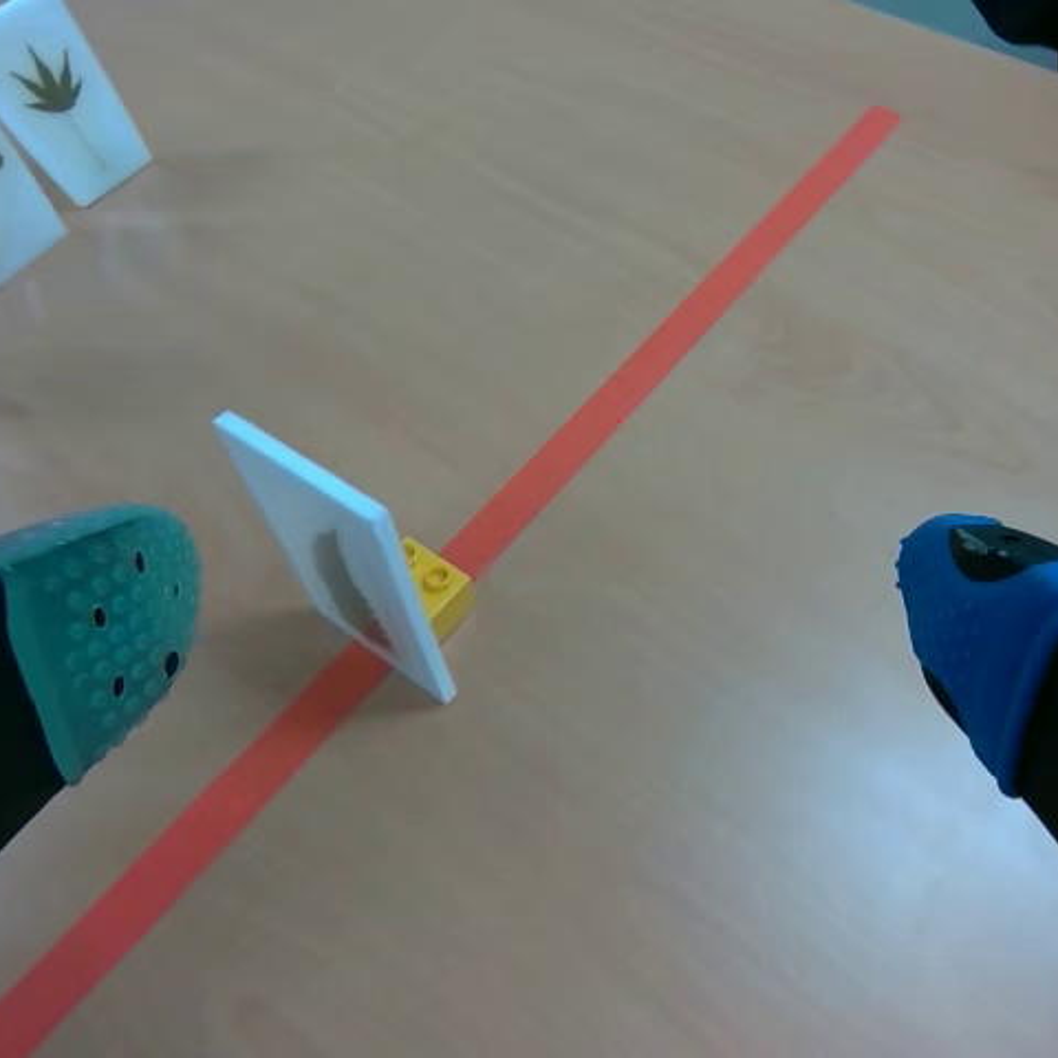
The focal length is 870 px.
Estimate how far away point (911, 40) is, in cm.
52.9
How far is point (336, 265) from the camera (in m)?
0.423
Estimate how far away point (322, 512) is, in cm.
24.1
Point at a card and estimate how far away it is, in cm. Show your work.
Pixel: (27, 56)
Edges: (9, 128), (100, 67)
Size in the image = √((100 - 9)² + (128 - 67)²) = 110 px
Real size ≈ 5.4 cm
Distance = focal length × real size / size in the image = 870 × 5.4 / 110 = 42.7 cm
